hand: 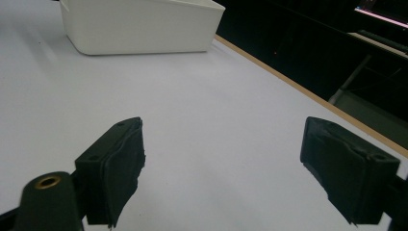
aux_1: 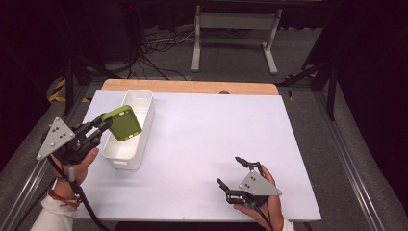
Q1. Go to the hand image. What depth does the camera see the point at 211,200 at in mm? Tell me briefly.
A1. About 184 mm.

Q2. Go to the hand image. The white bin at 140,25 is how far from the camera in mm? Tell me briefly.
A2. Estimated at 322 mm.

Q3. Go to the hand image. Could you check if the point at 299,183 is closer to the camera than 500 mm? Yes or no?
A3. Yes.

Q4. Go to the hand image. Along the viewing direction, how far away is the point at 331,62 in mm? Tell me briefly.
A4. Maybe 1706 mm.

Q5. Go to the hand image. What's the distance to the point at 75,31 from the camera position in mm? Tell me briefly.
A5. Roughly 283 mm from the viewpoint.

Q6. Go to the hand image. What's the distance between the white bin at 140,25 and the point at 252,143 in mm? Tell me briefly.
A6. About 243 mm.

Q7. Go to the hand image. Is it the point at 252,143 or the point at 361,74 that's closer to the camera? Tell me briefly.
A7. The closer one is the point at 252,143.

